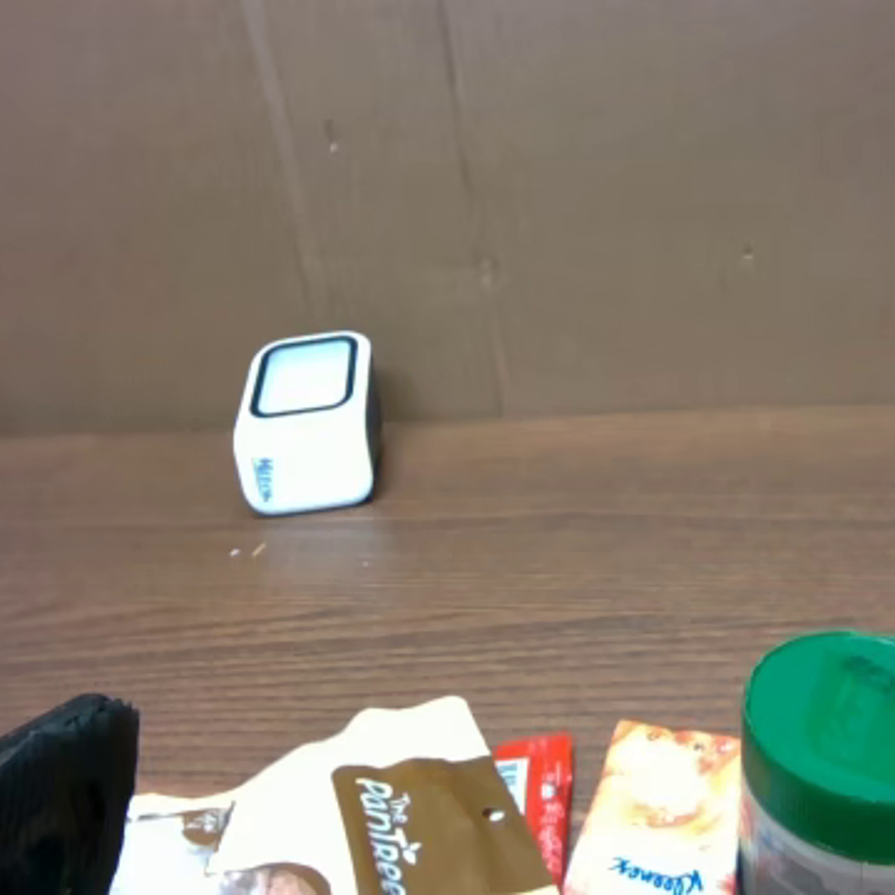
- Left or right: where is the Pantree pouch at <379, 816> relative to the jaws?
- Left.
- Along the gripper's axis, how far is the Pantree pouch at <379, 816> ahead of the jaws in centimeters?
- About 13.2cm.
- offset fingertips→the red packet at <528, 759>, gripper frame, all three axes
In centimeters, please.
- Right: 0.0cm, down: 17.5cm and forward: 16.7cm.
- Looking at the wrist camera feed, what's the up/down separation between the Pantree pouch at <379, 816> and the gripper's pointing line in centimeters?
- Down: 16.7cm.
